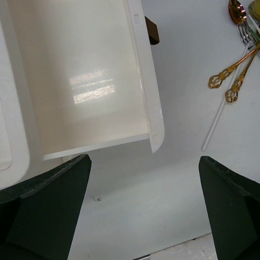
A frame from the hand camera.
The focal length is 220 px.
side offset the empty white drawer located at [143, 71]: Left by 0.4 cm
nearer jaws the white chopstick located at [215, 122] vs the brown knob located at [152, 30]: The brown knob
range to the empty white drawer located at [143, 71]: 21.4 cm
